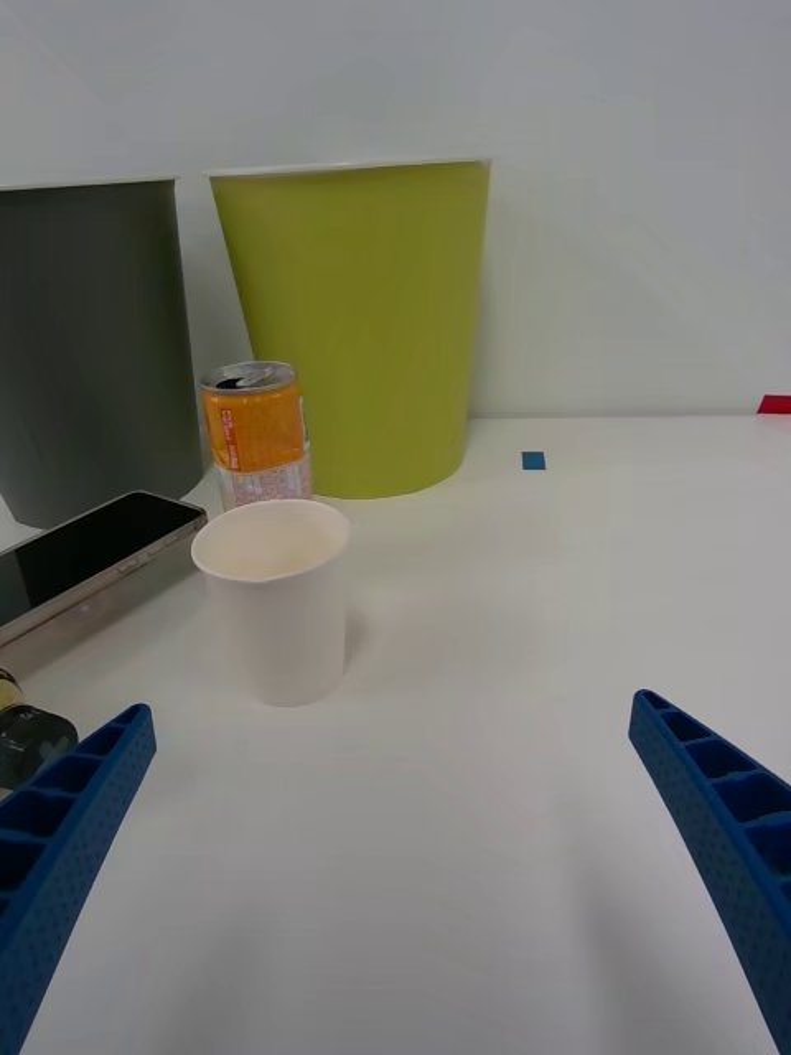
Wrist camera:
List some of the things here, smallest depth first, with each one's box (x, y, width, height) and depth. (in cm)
white paper cup: [191, 499, 160, 207]; 33.4 cm
orange soda can: [201, 361, 110, 148]; 33.6 cm
smartphone: [0, 491, 208, 155]; 35.3 cm
yellow-green bin: [209, 160, 280, 338]; 40.7 cm
dark gray bin: [0, 180, 203, 348]; 43.9 cm
blue square: [522, 452, 23, 18]; 54.5 cm

